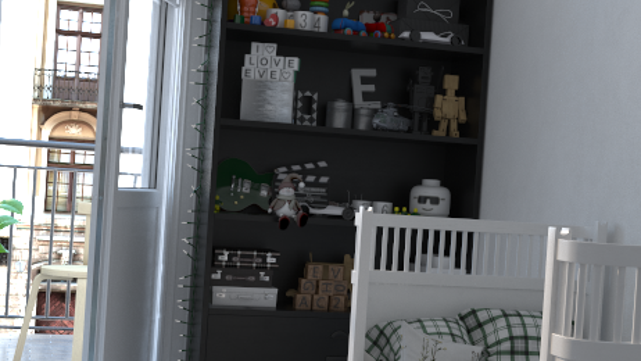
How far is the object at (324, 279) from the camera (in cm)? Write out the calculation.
Edge pixels: (285, 293), (353, 293)
Actual span: about 23.4 cm
Apparent span = 353 - 285 = 68 px
Focal length: about 1230 px
Depth = focal length * actual span / apparent span = 1230 * 23.4 / 68 = 423.3 cm
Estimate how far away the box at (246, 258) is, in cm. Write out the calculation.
Edge pixels: (212, 257), (278, 260)
Actual span: about 21.9 cm
Apparent span = sqrt((278 - 212)^2 + (260 - 257)^2) = 66 px
Depth = focal length * actual span / apparent span = 1230 * 21.9 / 66 = 408.1 cm
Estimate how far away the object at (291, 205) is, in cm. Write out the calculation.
Edge pixels: (285, 174), (285, 229)
Actual span: about 17.6 cm
Apparent span = 229 - 174 = 55 px
Depth = focal length * actual span / apparent span = 1230 * 17.6 / 55 = 393.6 cm
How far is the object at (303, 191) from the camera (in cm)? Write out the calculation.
Edge pixels: (273, 189), (328, 189)
Actual span: about 19.0 cm
Apparent span = 328 - 273 = 55 px
Depth = focal length * actual span / apparent span = 1230 * 19.0 / 55 = 424.9 cm
